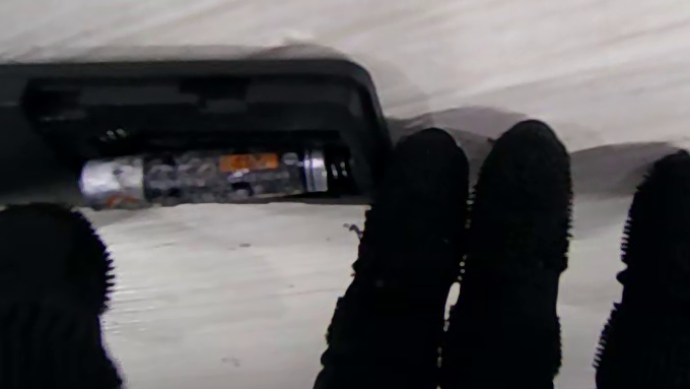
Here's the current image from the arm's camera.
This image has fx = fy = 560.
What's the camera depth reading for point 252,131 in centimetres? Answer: 10.6
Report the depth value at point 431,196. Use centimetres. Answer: 9.0
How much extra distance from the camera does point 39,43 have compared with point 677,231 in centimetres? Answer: 2.1
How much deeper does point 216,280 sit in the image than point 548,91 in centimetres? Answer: 9.3
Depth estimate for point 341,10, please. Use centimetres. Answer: 8.6
